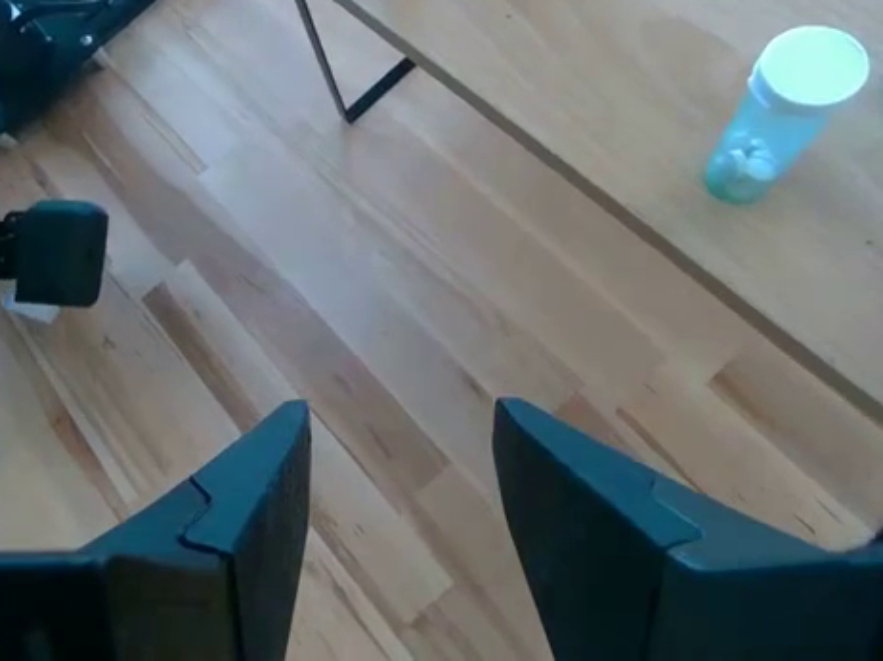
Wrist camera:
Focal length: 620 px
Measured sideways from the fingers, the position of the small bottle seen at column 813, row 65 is 0.117 meters right.
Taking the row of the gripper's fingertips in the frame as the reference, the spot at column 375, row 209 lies above it.
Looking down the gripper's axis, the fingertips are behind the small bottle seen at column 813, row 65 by 0.089 meters.
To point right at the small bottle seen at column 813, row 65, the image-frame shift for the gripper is up.
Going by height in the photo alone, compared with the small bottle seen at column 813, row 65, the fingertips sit lower.
